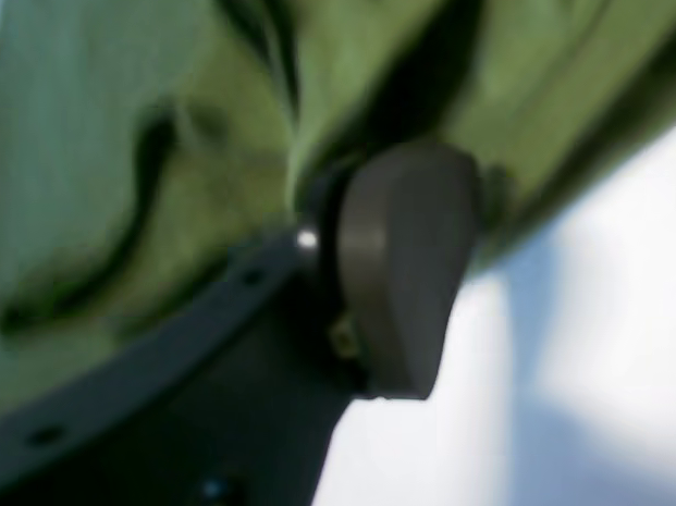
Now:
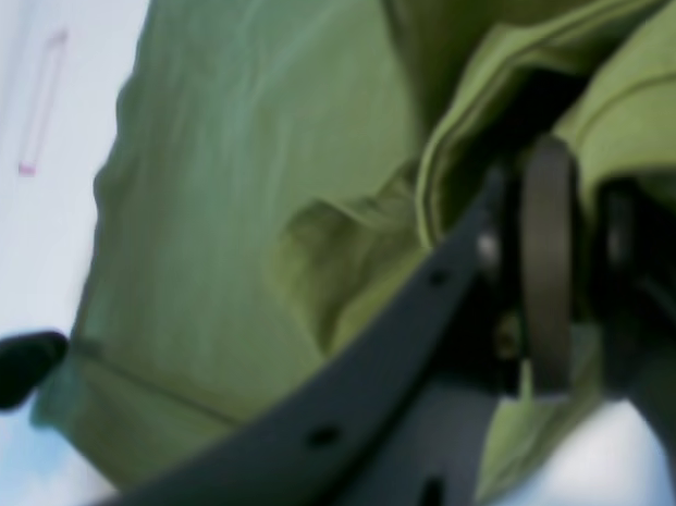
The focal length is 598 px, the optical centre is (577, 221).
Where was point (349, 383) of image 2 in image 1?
on the gripper
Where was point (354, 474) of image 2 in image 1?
on the gripper
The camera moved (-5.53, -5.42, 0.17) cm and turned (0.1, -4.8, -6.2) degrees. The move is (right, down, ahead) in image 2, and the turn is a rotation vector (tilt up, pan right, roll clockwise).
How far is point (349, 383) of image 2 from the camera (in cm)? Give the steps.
Same point in image 1: it moves with the camera, so can't triangulate
Depth ≈ 6.4 cm
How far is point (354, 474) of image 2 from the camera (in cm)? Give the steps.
Same point in image 1: it moves with the camera, so can't triangulate
Depth ≈ 5.3 cm
